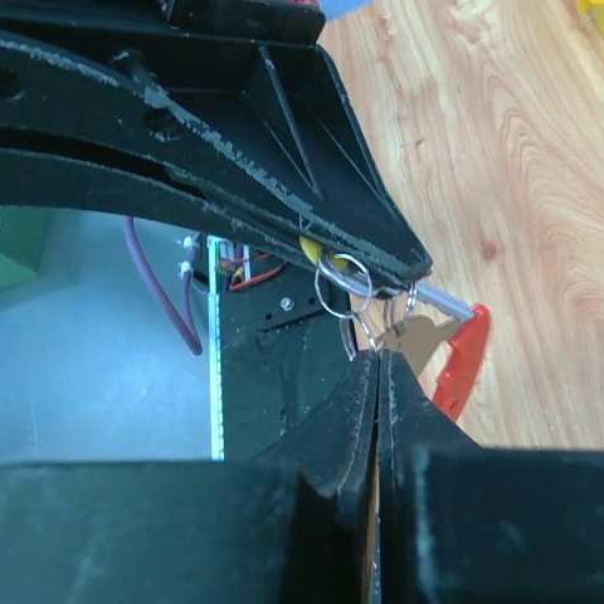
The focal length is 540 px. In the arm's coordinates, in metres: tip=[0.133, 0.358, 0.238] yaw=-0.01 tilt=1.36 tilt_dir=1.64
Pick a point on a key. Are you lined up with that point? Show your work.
Key: pixel (417, 336)
Spot straight below the gripper: (496, 480)
Error right in the picture ≈ 0.010 m, ignoring height (the point only appears left of the landing spot because of the viewpoint)
Error up in the picture ≈ 0.018 m
Picture right, in the arm's axes = (cos(yaw), sin(yaw)) = (cos(-0.01), sin(-0.01)) = (1.000, -0.010)
Picture up, in the arm's axes = (-sin(yaw), cos(yaw)) = (0.010, 1.000)
Move = error right × picture right + error up × picture up = 0.010 × (1.000, -0.010) + 0.018 × (0.010, 1.000) = (0.010, 0.018) m
Goal = tip + move = (0.133, 0.358) + (0.010, 0.018) = (0.143, 0.376) m
Length of the move = √(0.010² + 0.018²) = 0.021 m
Lined up (within 0.02 m)? 0.021 ≥ 0.02, so no
